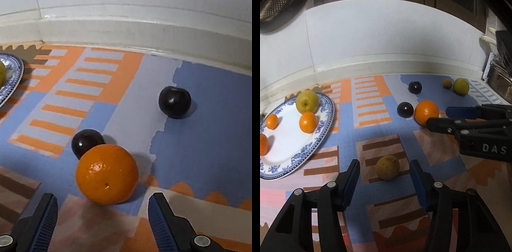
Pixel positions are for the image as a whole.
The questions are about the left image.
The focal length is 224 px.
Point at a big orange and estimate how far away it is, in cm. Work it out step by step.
Pixel: (107, 173)
Opposite edges: (75, 174), (139, 174)
Size in pixels = 139 - 75 = 64 px
Real size ~ 4.0 cm
Depth = focal length * real size / size in pixels = 224 * 4.0 / 64 = 14.0 cm
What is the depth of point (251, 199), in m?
0.137
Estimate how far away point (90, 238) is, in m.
0.138
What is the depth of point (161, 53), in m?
0.279
